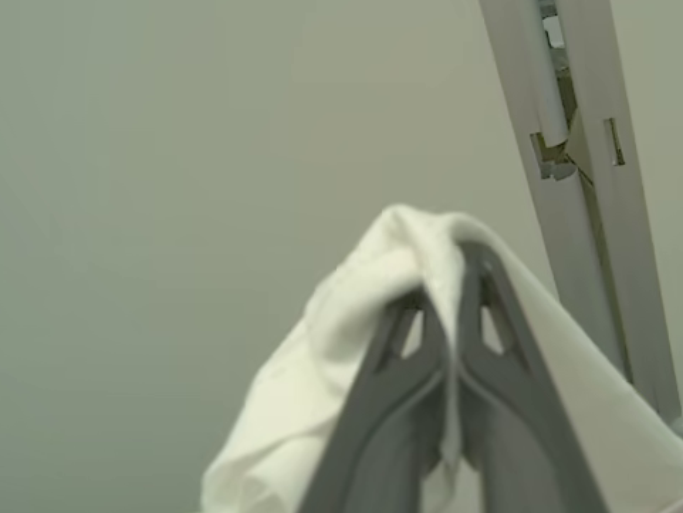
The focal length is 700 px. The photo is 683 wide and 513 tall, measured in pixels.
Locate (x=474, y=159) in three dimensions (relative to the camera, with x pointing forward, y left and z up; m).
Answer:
(0.497, -0.097, 0.070)

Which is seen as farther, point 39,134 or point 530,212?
point 39,134

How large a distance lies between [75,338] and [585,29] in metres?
0.531

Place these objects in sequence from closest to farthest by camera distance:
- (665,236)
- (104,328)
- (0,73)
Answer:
(665,236)
(0,73)
(104,328)

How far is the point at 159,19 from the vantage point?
511 mm

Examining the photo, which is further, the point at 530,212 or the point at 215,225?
the point at 215,225

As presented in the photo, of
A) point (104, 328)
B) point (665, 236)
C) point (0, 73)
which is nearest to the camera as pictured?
point (665, 236)

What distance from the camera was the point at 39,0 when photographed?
0.529 metres

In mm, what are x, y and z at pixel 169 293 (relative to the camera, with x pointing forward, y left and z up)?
(636, 148, -31)

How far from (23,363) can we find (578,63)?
59.4cm

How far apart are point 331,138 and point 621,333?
10.72 inches

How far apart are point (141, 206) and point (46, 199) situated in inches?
3.48

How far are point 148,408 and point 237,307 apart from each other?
0.552 ft

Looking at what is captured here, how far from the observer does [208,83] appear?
1.722 feet

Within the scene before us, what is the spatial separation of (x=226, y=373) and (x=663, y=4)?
1.563 ft

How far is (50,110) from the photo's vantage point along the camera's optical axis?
57.5 cm

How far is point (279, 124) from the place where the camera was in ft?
1.724

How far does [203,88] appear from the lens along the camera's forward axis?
0.528m

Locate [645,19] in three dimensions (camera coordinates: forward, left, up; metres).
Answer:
(0.413, -0.191, 0.149)

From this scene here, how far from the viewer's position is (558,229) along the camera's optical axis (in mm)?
506

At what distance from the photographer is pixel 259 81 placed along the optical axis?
0.513m

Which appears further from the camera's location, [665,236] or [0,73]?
[0,73]

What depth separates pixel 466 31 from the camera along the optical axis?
45.3 cm
